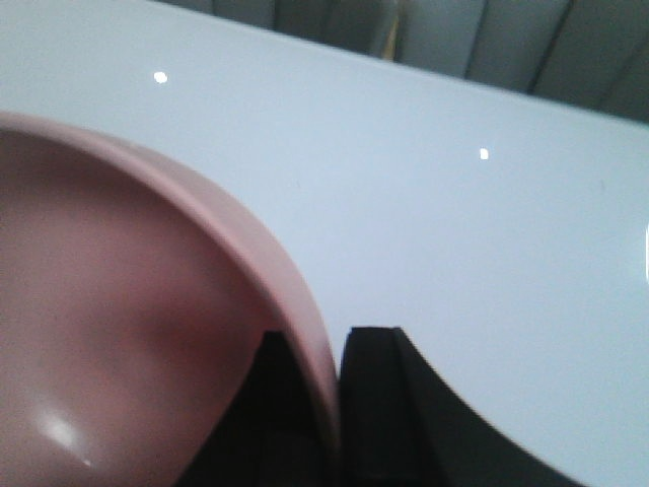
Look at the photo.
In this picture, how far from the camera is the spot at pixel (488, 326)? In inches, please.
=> 16.3 in
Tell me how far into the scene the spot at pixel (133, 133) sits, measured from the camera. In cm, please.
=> 54.7 cm
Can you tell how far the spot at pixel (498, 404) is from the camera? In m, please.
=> 0.371 m
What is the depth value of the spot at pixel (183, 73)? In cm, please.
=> 63.0 cm
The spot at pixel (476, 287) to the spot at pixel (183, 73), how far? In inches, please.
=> 17.5 in
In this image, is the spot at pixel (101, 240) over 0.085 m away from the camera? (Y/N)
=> Y
